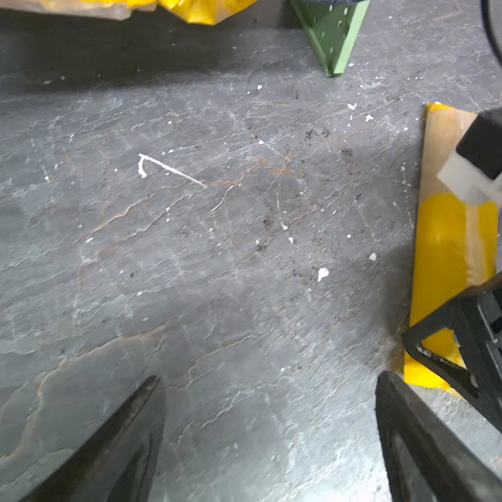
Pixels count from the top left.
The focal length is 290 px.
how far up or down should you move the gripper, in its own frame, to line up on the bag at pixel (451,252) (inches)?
down 1.4 inches
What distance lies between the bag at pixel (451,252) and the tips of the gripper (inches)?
8.3 inches
